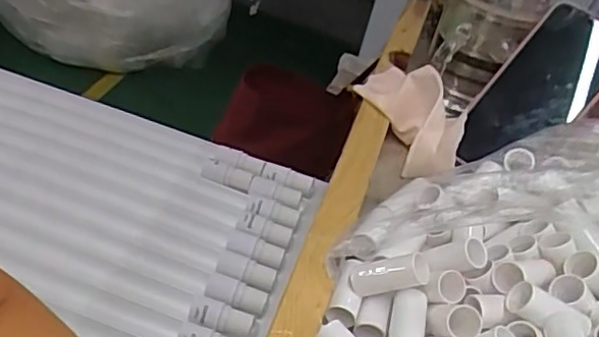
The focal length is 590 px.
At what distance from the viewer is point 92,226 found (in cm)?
56.7

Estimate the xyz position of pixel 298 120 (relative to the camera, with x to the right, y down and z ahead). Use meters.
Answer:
(-0.003, -0.073, 0.938)

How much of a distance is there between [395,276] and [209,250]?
0.241m

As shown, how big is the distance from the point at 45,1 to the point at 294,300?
136.8cm

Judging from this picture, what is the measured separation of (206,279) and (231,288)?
2.8cm

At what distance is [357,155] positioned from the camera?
19.42 inches

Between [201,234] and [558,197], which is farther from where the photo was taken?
[201,234]

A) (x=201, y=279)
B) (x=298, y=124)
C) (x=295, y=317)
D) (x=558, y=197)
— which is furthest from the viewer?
(x=298, y=124)

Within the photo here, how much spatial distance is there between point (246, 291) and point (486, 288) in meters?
0.224

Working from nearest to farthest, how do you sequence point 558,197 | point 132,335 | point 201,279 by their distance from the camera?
1. point 558,197
2. point 132,335
3. point 201,279

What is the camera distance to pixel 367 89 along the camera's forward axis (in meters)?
0.575

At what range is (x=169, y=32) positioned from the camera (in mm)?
1574

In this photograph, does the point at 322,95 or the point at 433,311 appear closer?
the point at 433,311

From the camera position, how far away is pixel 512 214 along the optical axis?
0.414 m

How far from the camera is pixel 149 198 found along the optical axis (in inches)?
24.15

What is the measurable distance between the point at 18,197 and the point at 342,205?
0.339 m

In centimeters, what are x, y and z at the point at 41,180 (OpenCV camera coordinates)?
(-27.1, 1.2, 60.0)

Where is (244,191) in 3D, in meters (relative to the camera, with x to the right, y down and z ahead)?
(-0.060, 0.026, 0.643)

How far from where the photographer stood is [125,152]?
2.175 feet

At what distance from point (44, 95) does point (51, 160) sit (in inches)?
5.11

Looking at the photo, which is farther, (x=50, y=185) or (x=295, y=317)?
(x=50, y=185)

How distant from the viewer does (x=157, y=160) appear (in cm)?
66.5

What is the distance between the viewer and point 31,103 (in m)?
0.697
